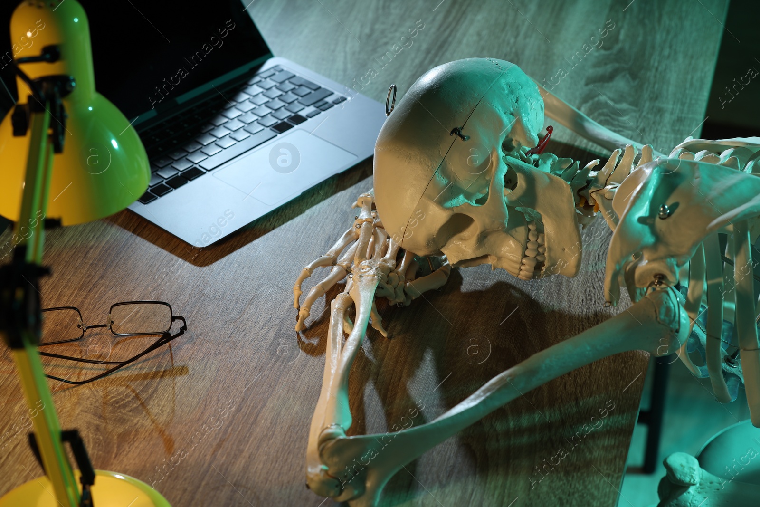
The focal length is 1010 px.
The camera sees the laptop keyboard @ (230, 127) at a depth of 110 centimetres.
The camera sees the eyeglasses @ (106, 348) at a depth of 89 centimetres.
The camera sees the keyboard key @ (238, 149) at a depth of 108 centimetres.
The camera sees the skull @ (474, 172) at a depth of 84 centimetres.
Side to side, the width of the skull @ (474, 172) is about 16 centimetres.
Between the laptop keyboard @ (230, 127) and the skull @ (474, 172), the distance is 36 centimetres.
